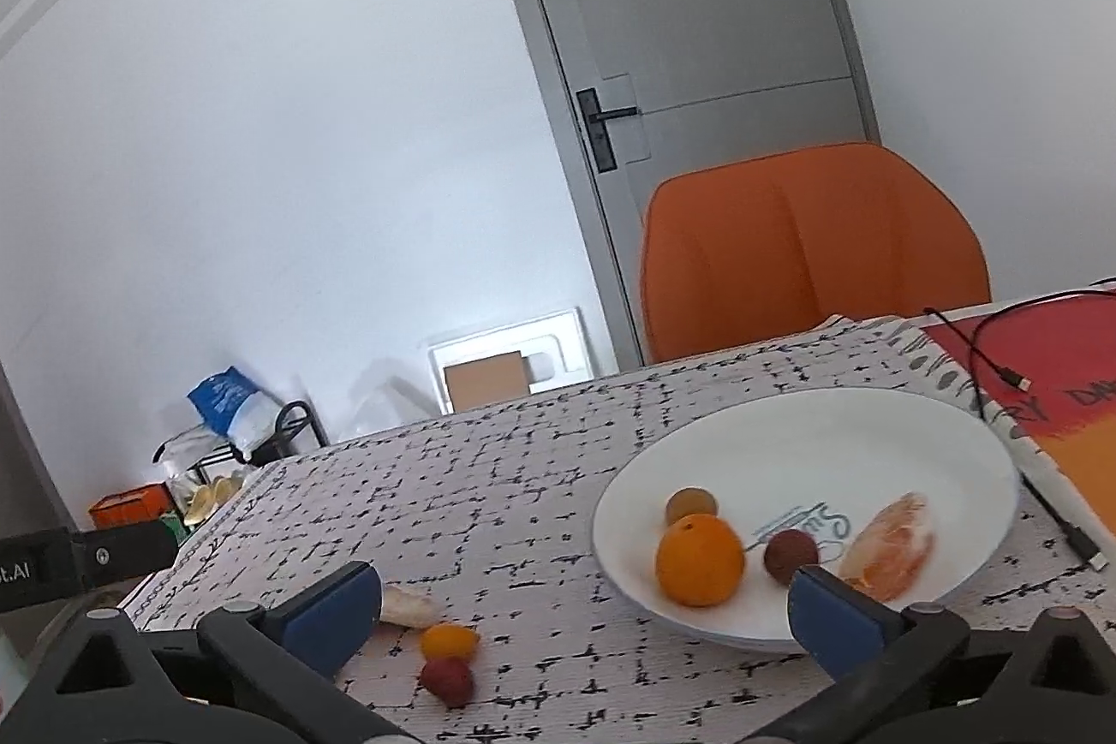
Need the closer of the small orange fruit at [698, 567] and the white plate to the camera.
The small orange fruit.
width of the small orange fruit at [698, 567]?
0.039 meters.
